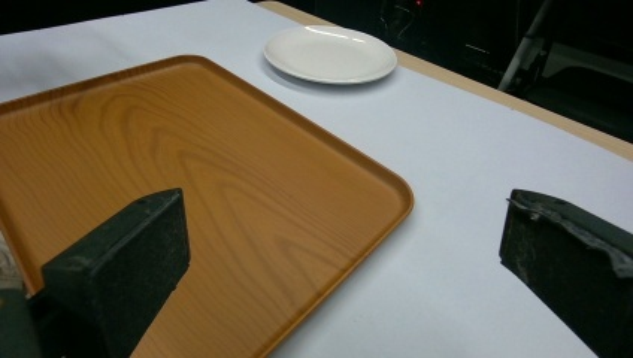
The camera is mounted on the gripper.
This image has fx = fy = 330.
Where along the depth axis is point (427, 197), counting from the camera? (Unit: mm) 303
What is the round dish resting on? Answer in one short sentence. The round dish is resting on the table.
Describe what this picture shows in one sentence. Two dark gripper fingers reach over a white tabletop holding a brown wood-grain tray and a white plate.
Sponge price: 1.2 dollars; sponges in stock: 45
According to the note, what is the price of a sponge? 1.2 dollars
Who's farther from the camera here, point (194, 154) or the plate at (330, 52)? plate at (330, 52)
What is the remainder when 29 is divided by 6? 5
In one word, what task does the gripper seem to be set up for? Grasping
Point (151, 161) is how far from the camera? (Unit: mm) 304
